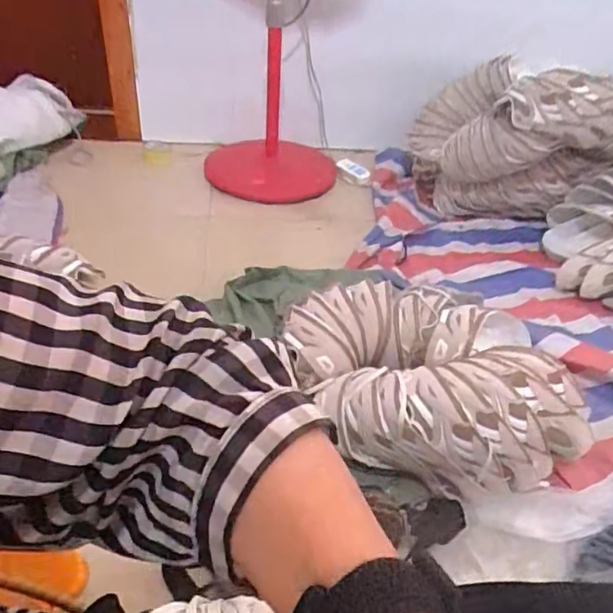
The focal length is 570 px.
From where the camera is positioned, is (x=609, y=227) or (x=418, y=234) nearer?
(x=609, y=227)

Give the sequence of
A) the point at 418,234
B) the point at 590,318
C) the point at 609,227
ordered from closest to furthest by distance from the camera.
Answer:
the point at 590,318
the point at 609,227
the point at 418,234

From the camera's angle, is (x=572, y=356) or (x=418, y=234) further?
(x=418, y=234)

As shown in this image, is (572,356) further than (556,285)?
No

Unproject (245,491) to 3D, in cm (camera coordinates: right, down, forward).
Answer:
(-2.3, 7.0, 21.6)

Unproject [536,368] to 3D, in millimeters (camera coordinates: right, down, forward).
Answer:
(375, 100, 928)

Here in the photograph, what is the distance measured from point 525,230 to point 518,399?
0.904 m

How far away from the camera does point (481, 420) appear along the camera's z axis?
0.838 meters

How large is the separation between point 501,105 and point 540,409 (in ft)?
2.910

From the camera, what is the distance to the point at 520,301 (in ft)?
4.624

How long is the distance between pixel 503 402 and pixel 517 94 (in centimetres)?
86.2

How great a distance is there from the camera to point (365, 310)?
41.98 inches

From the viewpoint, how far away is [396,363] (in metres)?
1.073

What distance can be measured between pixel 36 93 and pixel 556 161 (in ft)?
6.506

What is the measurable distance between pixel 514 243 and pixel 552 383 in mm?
778

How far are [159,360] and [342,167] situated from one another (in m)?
1.843

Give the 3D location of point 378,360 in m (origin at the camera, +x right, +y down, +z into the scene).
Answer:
(0.134, 0.102, 1.070)

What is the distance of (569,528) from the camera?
860 mm

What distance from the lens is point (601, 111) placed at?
137.4 cm

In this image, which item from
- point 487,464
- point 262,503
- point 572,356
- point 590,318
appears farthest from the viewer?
point 590,318

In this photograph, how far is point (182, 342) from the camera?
26.0 cm

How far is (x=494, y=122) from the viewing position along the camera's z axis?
4.818 feet

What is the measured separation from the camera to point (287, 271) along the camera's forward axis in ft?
4.632
